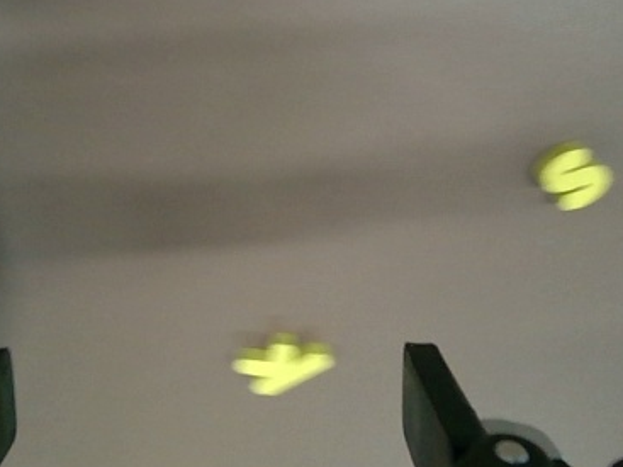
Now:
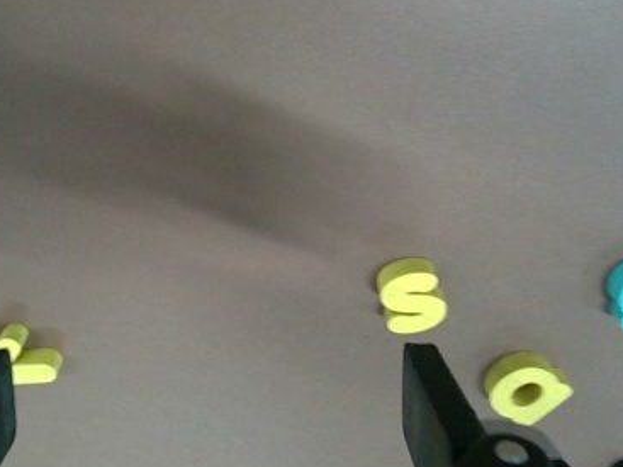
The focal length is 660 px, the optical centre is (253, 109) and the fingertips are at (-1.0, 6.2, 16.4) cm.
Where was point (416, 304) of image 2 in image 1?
[579, 179]
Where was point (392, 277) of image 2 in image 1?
[542, 166]
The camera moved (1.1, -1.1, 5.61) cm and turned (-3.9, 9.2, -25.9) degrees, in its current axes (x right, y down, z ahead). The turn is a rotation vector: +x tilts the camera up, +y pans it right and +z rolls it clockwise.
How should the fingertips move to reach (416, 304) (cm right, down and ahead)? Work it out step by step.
Same point in image 1: (579, 179)
Lens distortion: small
Without the rotation = (579, 179) rotated by (3.9, -9.2, 25.9) degrees = (408, 236)
Disparity in y = 236 - 304 = -68 px
Pixels from centre = 236 - 109 = 127 px
Depth = (focal length · move down - pixels from centre · move ahead) / disparity = (660 · (-1.1) - 127 · 5.61) / (-68) = (-726 - 712.47) / (-68) = -1438.47 / (-68) = 21.2 cm
Right of the camera = (x - centre x) · depth / focal length = (416 - 253) · 21.2 / 660 = 5.2 cm
Down from the camera = (y - centre y) · depth / focal length = (304 - 109) · 21.2 / 660 = 6.3 cm
From the fingertips = (right, down, depth) - fingertips = (5.2, 6.3, 21.2) - (-1.0, 6.2, 16.4) = (6.2, 0.1, 4.8) cm
Would closing now pinch that exact spot? no
